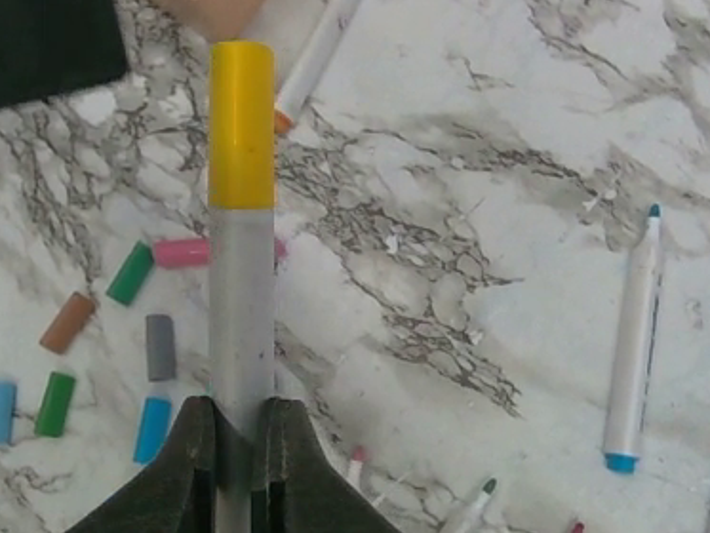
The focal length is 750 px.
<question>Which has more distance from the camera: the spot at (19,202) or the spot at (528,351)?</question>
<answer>the spot at (19,202)</answer>
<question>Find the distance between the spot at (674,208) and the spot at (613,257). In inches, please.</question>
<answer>1.3 in</answer>
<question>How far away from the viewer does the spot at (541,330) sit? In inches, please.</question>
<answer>12.9 in</answer>
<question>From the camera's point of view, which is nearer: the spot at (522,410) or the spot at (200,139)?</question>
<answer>the spot at (522,410)</answer>
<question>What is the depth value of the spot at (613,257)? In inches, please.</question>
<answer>13.0 in</answer>
